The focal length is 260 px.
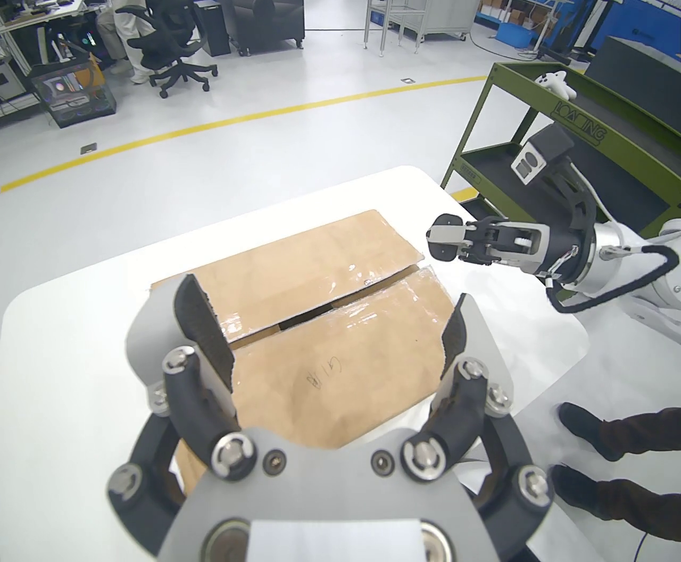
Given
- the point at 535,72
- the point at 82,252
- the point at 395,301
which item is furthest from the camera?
the point at 82,252

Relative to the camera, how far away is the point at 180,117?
2.036 meters

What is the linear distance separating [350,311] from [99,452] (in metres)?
0.417

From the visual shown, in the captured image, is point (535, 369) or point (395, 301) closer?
point (395, 301)

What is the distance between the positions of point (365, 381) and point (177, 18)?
9.790ft

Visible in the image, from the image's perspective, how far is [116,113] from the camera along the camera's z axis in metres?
2.060

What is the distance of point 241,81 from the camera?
2440 millimetres

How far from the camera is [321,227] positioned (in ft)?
1.162

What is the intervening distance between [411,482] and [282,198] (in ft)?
5.342

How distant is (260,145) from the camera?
1851mm

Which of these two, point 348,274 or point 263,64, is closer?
point 348,274

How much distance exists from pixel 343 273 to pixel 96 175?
7.125ft

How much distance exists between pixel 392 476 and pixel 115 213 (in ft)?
6.319

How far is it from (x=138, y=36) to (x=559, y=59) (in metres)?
5.409

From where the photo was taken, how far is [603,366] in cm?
103.6

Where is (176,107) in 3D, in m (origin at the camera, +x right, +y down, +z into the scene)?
(-1.354, -1.557, 2.132)

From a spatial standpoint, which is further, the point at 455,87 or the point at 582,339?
the point at 455,87

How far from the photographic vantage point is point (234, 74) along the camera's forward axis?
2.547 metres

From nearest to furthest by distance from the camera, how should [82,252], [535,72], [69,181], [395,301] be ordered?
[395,301]
[535,72]
[82,252]
[69,181]

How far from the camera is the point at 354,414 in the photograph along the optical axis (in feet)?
0.747

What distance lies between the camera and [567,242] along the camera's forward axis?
0.796ft

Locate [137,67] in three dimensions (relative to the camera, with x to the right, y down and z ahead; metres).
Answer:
(-1.820, -2.042, 2.188)

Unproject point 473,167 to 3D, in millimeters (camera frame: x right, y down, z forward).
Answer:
(554, -453, 962)
